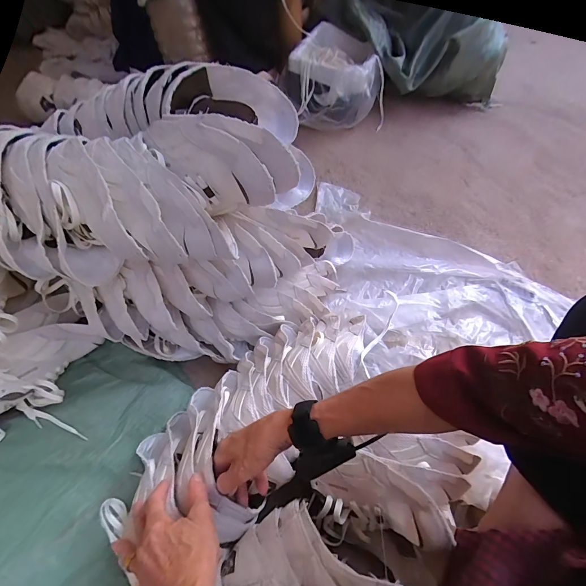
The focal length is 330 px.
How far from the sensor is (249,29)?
99.1cm

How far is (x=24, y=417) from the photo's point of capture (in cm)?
51.6

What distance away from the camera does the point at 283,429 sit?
37.7 centimetres

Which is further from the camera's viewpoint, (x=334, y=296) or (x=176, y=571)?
(x=334, y=296)

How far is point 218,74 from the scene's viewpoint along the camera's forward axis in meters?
0.504

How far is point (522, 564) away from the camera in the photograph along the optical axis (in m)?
0.322

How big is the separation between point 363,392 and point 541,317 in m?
0.590

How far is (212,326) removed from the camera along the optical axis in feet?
1.813

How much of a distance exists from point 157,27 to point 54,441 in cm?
109.2

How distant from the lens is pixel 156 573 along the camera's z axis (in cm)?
32.5

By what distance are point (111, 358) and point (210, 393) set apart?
21.2cm

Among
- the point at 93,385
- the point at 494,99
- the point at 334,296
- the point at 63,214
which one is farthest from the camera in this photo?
the point at 494,99

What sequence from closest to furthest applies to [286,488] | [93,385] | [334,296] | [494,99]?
[286,488] < [93,385] < [334,296] < [494,99]

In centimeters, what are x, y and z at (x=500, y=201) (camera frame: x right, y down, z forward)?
(59.2, -26.0, 93.5)

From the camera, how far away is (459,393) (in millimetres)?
289

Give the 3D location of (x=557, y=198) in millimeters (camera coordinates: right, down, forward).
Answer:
(780, -278, 968)

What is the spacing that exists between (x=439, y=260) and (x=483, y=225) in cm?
22.4

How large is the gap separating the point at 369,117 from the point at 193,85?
0.728 metres

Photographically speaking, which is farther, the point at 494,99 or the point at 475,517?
the point at 494,99

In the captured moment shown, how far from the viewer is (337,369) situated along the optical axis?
51.0cm

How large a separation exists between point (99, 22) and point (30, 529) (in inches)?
71.14

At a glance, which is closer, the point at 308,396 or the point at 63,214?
the point at 63,214

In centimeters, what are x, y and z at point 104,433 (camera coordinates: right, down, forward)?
(-30.3, 22.6, 52.8)
